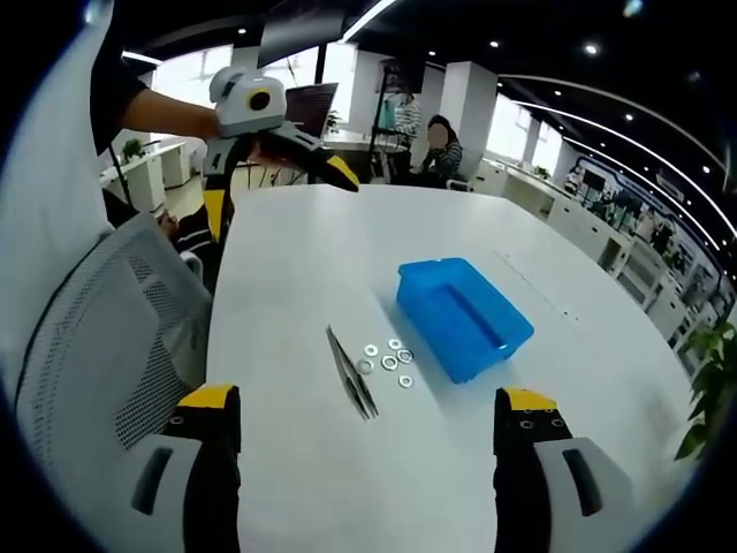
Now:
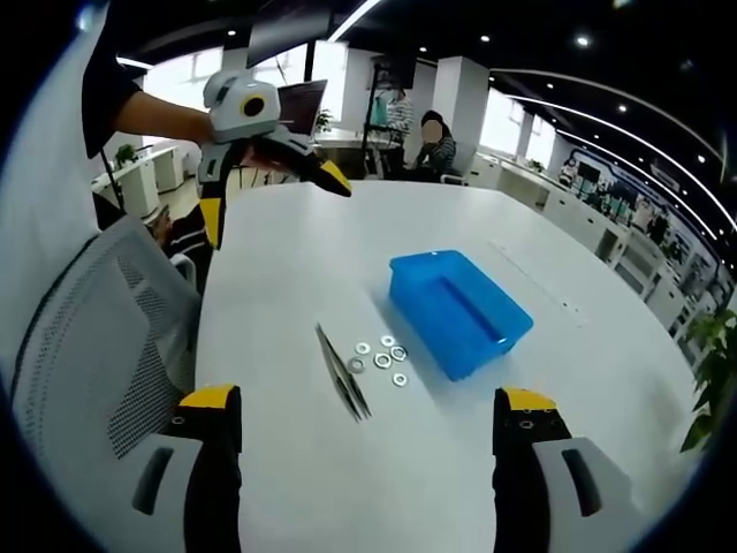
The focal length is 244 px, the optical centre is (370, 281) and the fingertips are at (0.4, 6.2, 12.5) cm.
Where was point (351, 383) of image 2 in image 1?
[360, 384]
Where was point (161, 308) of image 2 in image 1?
[170, 303]
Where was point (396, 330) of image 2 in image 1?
[403, 333]
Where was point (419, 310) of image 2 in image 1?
[425, 315]
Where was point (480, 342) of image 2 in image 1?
[483, 348]
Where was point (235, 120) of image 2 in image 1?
[241, 114]
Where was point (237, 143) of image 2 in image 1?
[243, 138]
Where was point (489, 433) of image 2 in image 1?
[490, 434]
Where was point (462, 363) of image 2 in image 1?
[465, 367]
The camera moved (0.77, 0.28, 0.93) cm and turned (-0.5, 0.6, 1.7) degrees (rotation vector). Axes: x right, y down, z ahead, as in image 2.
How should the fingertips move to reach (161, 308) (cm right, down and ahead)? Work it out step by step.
In image 1: (170, 303)
Lens distortion: too large to triangulate
Estimated depth ≈ 21.0 cm
Right of the camera ≈ -24.9 cm
Down from the camera ≈ 3.2 cm
From the fingertips = (right, down, depth) − fingertips = (-24.9, 3.2, 21.0) − (0.4, 6.2, 12.5) = (-25.3, -3.0, 8.5) cm
Between the fingers? no
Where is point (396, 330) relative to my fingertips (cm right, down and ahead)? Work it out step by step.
In image 1: (403, 333)
Lens distortion: small
Corrected for the turn = (403, 333) rotated by (0.5, -0.6, -1.7) degrees = (402, 330)
Parallax in x = 402 − 396 = 6 px, too small to triangulate
Estimated depth ≈ 28.5 cm
Right of the camera = (x − centre x) × depth ÷ focal length = (396 − 370) × 28.5 ÷ 244 = 3.0 cm
Down from the camera = (y − centre y) × depth ÷ focal length = (330 − 281) × 28.5 ÷ 244 = 5.7 cm
From the fingertips = (right, down, depth) − fingertips = (3.0, 5.7, 28.5) − (0.4, 6.2, 12.5) = (2.6, -0.5, 16.0) cm
Between the fingers? no
